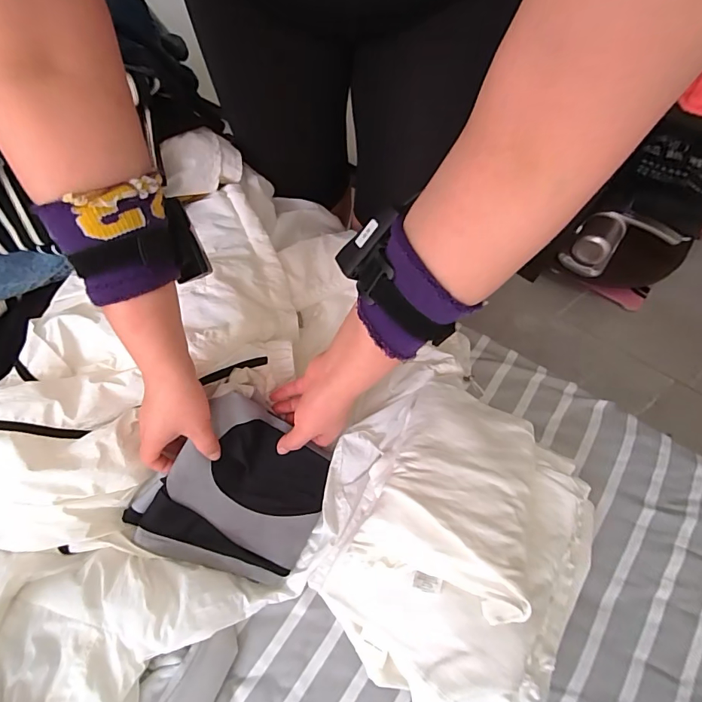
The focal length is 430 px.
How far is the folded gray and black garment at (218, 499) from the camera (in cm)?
46.0
